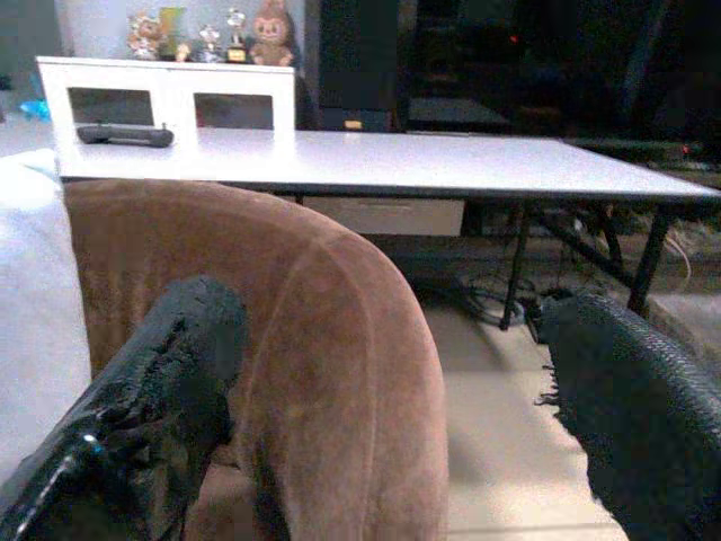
What's nearer the camera in this picture, the surface at (136, 298) or the surface at (434, 438)?
Answer:
surface at (434, 438)
Need depth of the surface at (355, 271) from the camera. (Unit: mm) No need to be exact.
Answer:
530
Is the surface at (617, 511) less than 39 mm from the camera? Return a boolean.
Answer:
false
What is the Euclidean distance between the surface at (320, 232) and the surface at (136, 298), in mm? No need to be exact.
Answer:
263
Estimate depth: the surface at (320, 232). (Unit: mm) No need to be exact.
Answer:
594
camera to the surface at (437, 435) distance pls
(Unit: mm) No need to be exact.
Answer:
391
Could you estimate how far the surface at (277, 121) is from the camera, in mm? No need to be exact.
Answer:
1409
Please compute the straight-line distance between the surface at (437, 435) and the surface at (617, 511). (Unit: mm) No need to be exact.
Answer:
327
